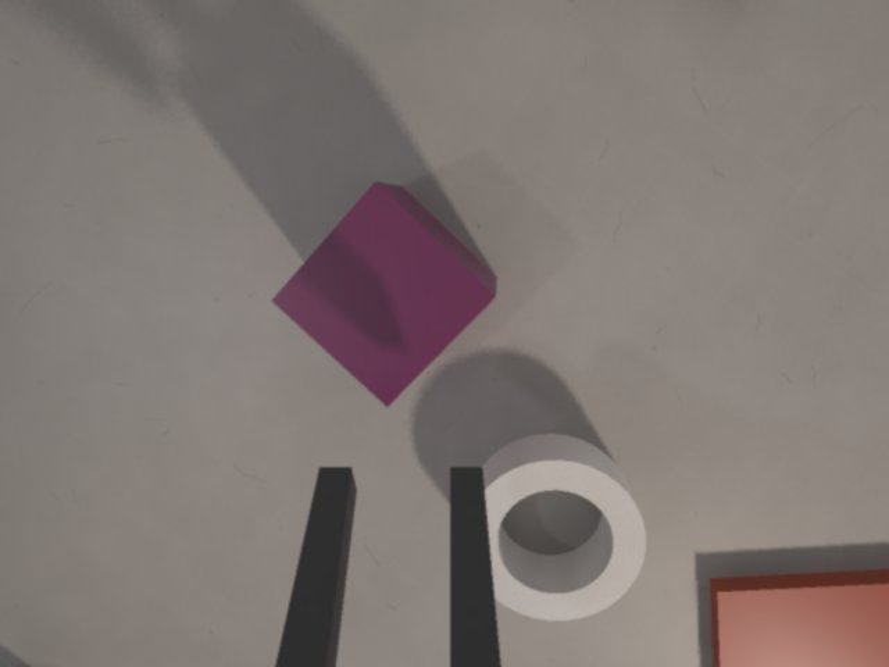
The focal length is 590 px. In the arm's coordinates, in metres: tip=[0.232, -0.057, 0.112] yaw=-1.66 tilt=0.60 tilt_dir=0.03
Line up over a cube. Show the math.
Cube: pixel (386, 291)
Spot straight below the gripper: (433, 391)
Gap right in the picture ≈ -0.006 m
Gap up in the picture ≈ 0.037 m
Picture right, in the arm's axes = (cos(yaw), sin(yaw)) = (cos(-1.66), sin(-1.66)) = (-0.089, -0.996)
Picture up, in the arm's axes = (-sin(yaw), cos(yaw)) = (0.996, -0.089)
Move = gap right · picture right + gap up · picture up = -0.006 · (-0.089, -0.996) + 0.037 · (0.996, -0.089) = (0.037, 0.003) m
New position = tip + move = (0.232, -0.057) + (0.037, 0.003) = (0.269, -0.054) m
Length of the move = √(0.037² + 0.003²) = 0.037 m
Lined up to begin with (within 0.02 m)? 0.037 ≥ 0.02, so no
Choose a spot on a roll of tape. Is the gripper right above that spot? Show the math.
Roll of tape: pixel (581, 567)
Spot straight below the gripper: (433, 391)
Gap right in the picture ≈ 0.045 m
Gap up in the picture ≈ -0.050 m
Picture right, in the arm's axes = (cos(yaw), sin(yaw)) = (cos(-1.66), sin(-1.66)) = (-0.089, -0.996)
Picture up, in the arm's axes = (-sin(yaw), cos(yaw)) = (0.996, -0.089)
Move = gap right · picture right + gap up · picture up = 0.045 · (-0.089, -0.996) + (-0.050) · (0.996, -0.089) = (-0.054, -0.040) m
New position = tip + move = (0.232, -0.057) + (-0.054, -0.040) = (0.178, -0.097) m
Length of the move = √((-0.054)² + (-0.040)²) = 0.067 m
Lined up (within 0.02 m)? 0.067 ≥ 0.02, so no
